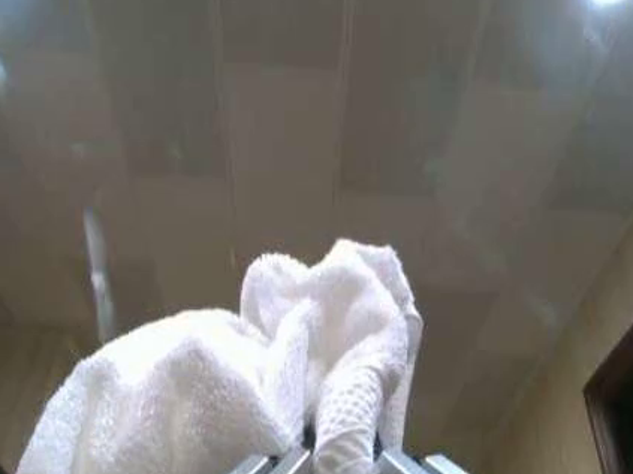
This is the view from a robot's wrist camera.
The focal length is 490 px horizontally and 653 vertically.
Q1. Depth order question: does the spot at pixel x=280, y=15 come after the spot at pixel x=112, y=180 going away from the camera? Yes or no?
A1. no

Q2. Quick one: the spot at pixel x=484, y=47 nearer the lens than the spot at pixel x=585, y=229? Yes or no?
A2. yes

Q3. camera to the spot at pixel x=337, y=169 distance pls
A3. 49.6 inches, roughly.

